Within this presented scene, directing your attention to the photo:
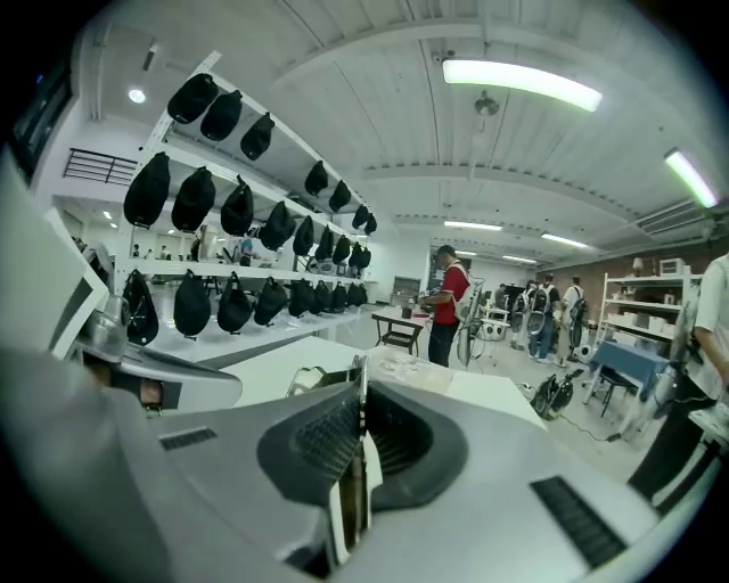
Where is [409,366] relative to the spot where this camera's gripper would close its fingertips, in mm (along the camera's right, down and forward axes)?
(125, 149, 365)

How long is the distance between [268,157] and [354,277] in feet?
4.42

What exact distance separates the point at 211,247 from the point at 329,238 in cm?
78.7

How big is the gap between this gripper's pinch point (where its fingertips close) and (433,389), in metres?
0.34

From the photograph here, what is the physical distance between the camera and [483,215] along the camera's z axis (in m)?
3.18

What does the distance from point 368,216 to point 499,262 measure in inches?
170.84

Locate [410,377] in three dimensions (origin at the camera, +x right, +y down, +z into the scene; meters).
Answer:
(0.107, 0.207, 0.409)

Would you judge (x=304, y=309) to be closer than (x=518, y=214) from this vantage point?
Yes

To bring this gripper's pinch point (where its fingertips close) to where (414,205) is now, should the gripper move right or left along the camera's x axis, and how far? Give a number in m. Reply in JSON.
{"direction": "right", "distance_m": 1.015}

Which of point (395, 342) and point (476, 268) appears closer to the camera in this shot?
point (395, 342)

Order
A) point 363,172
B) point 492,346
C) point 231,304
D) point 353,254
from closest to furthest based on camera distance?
point 231,304 < point 353,254 < point 363,172 < point 492,346

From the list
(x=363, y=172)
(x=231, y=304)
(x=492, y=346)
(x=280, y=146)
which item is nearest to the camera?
(x=231, y=304)

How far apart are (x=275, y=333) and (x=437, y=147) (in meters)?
2.69

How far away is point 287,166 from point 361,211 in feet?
2.59

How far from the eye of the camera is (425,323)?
1.82m

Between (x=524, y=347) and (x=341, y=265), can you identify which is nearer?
(x=341, y=265)

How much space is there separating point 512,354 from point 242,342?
3996 mm

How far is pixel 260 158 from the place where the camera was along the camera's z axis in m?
0.92

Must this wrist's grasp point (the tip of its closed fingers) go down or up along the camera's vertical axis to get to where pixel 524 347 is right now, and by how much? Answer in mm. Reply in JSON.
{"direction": "down", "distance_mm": 997}

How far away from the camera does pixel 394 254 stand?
4.72m

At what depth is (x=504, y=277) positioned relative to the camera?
158.51 inches

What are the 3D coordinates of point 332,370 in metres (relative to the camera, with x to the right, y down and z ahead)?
(-0.107, 0.215, 0.469)

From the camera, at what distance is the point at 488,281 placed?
4.21 m

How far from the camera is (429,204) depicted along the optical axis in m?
3.31

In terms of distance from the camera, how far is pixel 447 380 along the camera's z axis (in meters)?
0.41

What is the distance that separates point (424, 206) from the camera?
3.47 meters

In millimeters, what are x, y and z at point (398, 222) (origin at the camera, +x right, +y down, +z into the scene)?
(751, -1905, 4177)
